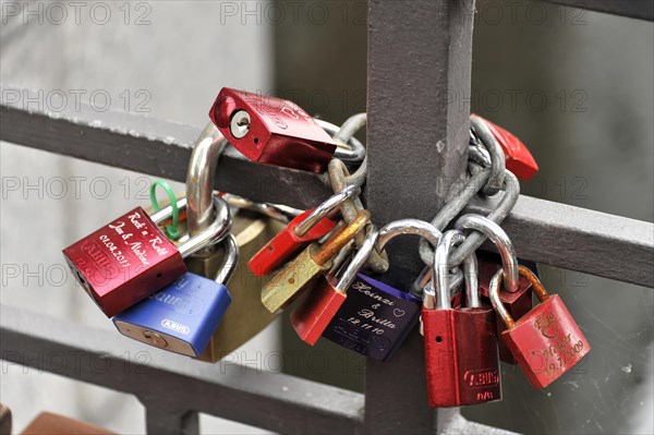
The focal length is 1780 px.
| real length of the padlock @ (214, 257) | 93 mm |
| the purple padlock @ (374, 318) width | 39 mm |
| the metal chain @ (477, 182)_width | 20 mm |
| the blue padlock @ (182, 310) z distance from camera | 703 mm |
